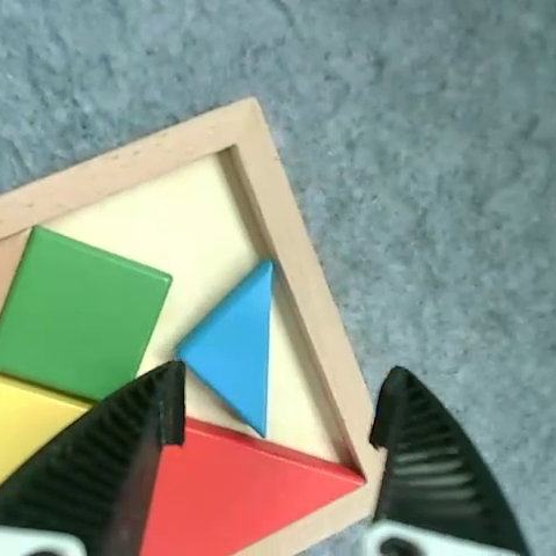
* **spatial distance the square wooden tray at <206, 178> to the green square at <82, 306>:** 4.5 centimeters
* **the green square at <82, 306> width across:** 3.4 centimeters
